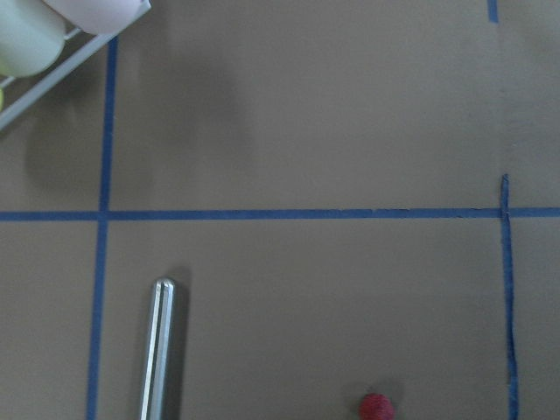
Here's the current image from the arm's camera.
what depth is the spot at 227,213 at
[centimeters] 38.1 cm
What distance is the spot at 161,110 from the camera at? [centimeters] 38.8 cm
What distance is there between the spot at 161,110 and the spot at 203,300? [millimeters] 183 mm
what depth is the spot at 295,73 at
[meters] 0.395 m
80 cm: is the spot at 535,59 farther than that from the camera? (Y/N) N
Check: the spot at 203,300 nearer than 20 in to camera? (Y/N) Y
